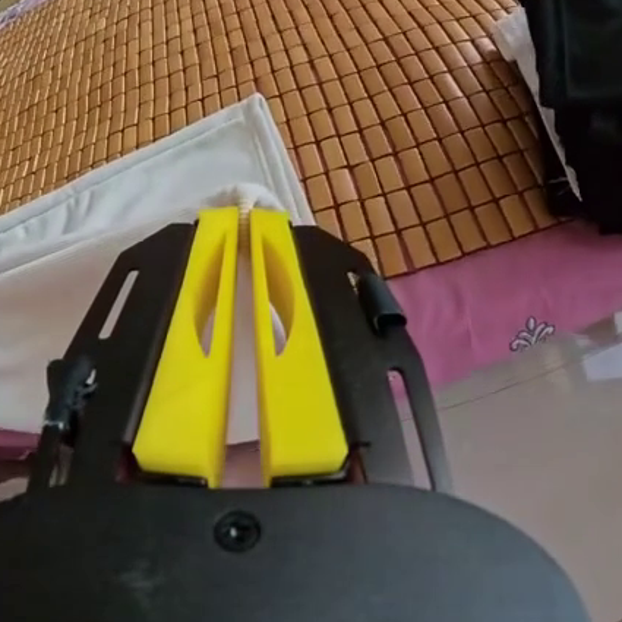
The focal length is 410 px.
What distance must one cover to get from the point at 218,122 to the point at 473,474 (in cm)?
76.1

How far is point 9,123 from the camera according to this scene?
1.727ft

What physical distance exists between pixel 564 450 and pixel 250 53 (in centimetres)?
89.0

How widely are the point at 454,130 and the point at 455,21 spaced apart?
0.17 metres

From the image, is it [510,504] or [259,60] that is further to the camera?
[510,504]

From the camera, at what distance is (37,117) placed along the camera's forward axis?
20.14 inches

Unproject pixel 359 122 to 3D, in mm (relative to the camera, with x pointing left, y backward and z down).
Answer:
(-55, -391, -189)

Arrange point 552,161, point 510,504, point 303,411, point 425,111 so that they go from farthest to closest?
point 510,504
point 425,111
point 552,161
point 303,411

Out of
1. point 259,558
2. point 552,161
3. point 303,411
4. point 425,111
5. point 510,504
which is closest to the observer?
point 259,558

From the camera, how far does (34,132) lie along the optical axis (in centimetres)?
50.5

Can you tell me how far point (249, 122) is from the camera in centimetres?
39.3

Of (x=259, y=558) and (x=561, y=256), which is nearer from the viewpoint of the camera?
(x=259, y=558)

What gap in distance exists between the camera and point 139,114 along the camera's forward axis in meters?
0.46

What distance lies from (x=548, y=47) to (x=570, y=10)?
35mm

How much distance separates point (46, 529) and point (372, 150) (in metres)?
0.40

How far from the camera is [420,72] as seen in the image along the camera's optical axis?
38.8 cm

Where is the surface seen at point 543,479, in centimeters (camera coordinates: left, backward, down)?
(-45.8, -73.4, 34.6)

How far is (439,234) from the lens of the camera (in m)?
0.35

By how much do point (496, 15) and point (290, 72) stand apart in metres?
0.27

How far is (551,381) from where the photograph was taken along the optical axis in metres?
0.77

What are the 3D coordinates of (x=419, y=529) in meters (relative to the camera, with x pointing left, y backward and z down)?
(-0.016, -0.055, 0.031)

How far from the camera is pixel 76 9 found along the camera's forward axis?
0.57 m

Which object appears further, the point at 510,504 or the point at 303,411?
the point at 510,504
